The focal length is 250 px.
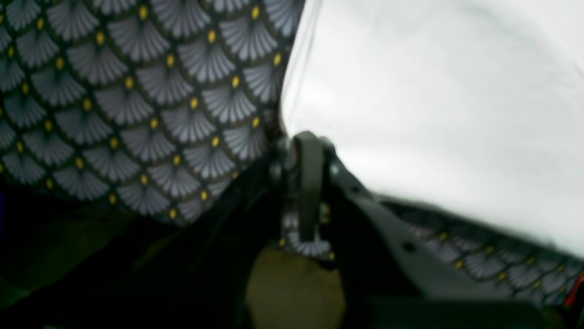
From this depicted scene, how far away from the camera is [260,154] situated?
0.161m

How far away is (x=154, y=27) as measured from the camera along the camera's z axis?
0.138 metres

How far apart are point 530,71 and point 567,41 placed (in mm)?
27

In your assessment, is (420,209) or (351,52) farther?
(420,209)

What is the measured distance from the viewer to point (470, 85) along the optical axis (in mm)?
154

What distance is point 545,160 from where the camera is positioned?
0.547ft

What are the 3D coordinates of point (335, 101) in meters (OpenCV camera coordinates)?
(0.024, -0.041, 0.155)

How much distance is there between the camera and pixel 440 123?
0.160 meters

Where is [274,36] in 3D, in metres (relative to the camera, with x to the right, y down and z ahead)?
(-0.013, -0.076, 0.143)

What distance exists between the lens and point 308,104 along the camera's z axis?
0.156 meters

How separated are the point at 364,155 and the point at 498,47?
102 millimetres

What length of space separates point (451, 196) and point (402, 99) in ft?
0.259

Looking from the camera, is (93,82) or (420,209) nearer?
(93,82)

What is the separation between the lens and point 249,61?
0.147 m

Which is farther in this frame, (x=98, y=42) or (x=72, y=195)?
(x=72, y=195)

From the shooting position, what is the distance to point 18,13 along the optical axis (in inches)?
5.34

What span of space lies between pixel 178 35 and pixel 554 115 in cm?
23.9

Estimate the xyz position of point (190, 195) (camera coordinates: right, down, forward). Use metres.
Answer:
(-0.072, 0.019, 0.167)

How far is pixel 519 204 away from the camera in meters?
0.176

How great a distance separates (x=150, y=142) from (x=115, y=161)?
0.028 metres

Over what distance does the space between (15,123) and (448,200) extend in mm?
290
